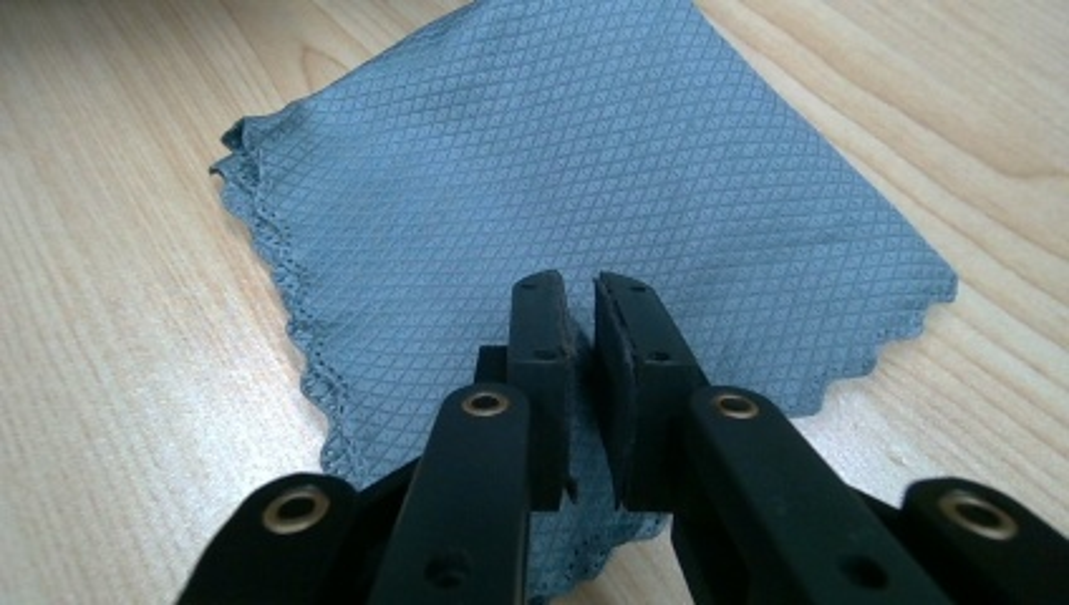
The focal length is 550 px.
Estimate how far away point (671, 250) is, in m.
0.106
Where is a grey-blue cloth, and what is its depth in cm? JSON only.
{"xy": [563, 137], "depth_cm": 11.8}
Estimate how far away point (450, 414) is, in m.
0.066
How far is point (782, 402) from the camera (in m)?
0.097
